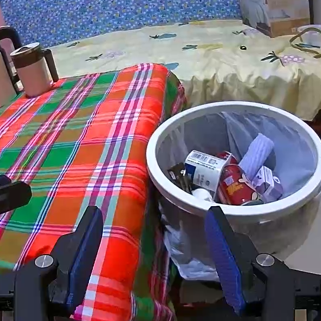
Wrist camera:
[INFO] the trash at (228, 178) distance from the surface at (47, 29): 1.681 m
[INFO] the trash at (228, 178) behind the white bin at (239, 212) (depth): 0.110 m
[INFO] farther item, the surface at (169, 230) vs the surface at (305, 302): The surface at (169, 230)
